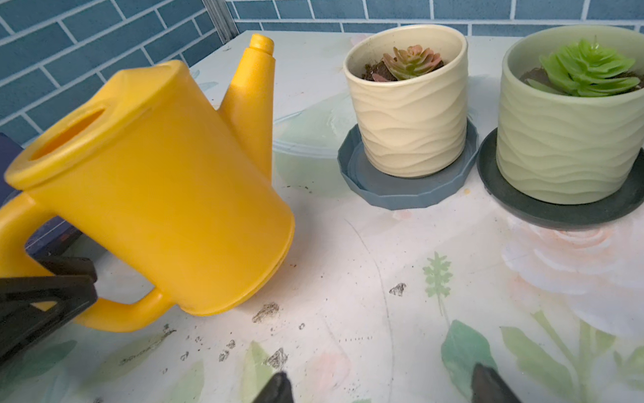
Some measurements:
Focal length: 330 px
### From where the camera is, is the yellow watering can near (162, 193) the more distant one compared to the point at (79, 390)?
No

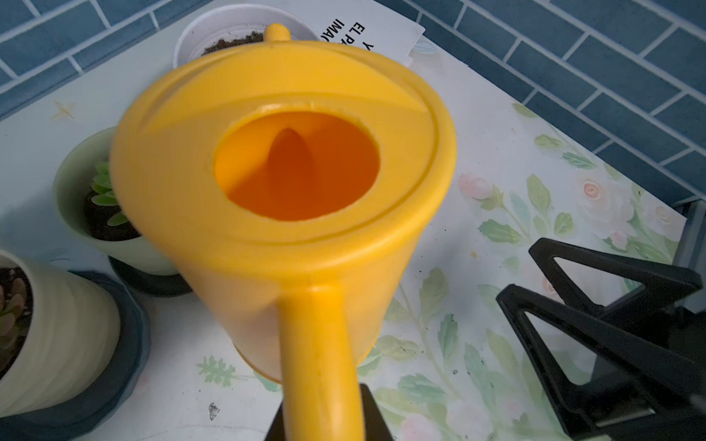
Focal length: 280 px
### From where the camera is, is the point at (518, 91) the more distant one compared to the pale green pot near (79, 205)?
Yes

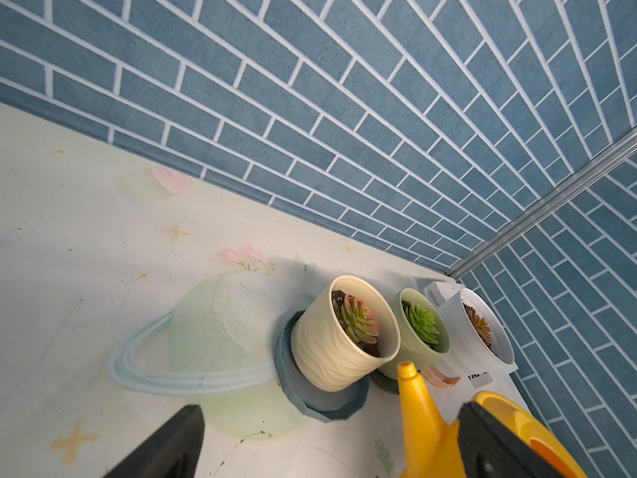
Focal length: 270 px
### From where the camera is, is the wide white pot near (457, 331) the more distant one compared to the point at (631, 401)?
No

